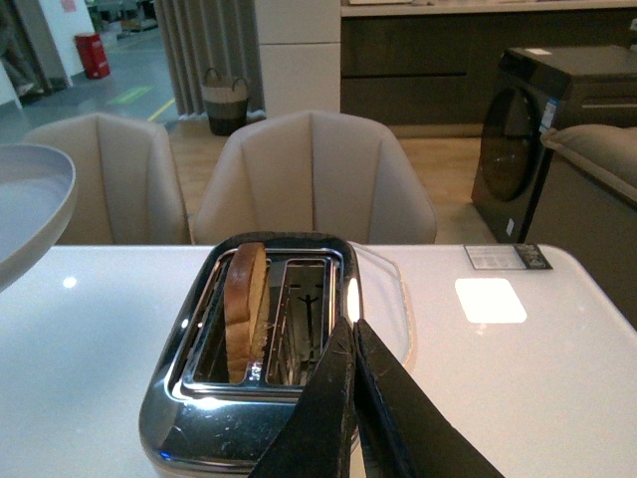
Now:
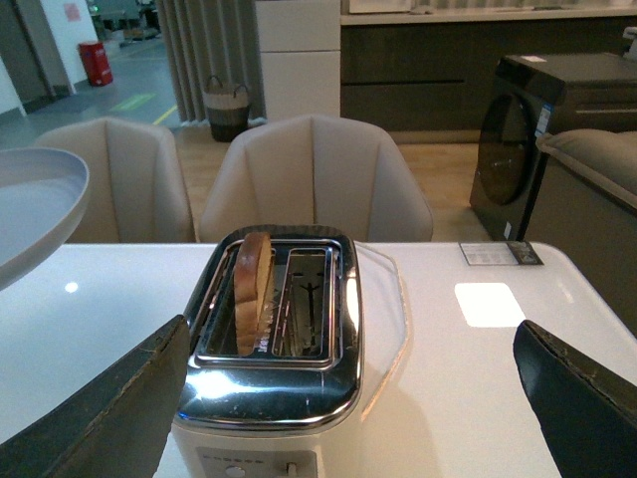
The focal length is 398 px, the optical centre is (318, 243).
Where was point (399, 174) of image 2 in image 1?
[402, 173]
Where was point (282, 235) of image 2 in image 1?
[279, 242]
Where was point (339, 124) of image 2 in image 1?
[339, 121]
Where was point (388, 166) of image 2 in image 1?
[390, 164]
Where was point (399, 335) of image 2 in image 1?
[402, 344]
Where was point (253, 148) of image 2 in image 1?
[250, 145]
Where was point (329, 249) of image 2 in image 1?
[329, 259]
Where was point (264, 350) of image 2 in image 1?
[257, 377]
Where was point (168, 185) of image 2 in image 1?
[162, 184]
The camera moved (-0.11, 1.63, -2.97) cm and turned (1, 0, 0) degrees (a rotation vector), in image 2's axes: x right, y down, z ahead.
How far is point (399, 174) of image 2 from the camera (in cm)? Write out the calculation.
Match in image 1: (402, 173)
Lens distortion: small
Corrected for the turn = (402, 173) rotated by (-1, 0, 0) degrees = (402, 180)
Shift in y = 180 - 174 = 6 px, too small to triangulate
Estimated depth ~ 86.4 cm
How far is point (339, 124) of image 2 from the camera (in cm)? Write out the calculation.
Match in image 1: (339, 121)
Lens distortion: small
Corrected for the turn = (339, 121) rotated by (-1, 0, 0) degrees = (339, 129)
Shift in y = 129 - 124 = 5 px, too small to triangulate
Estimated depth ~ 90.2 cm
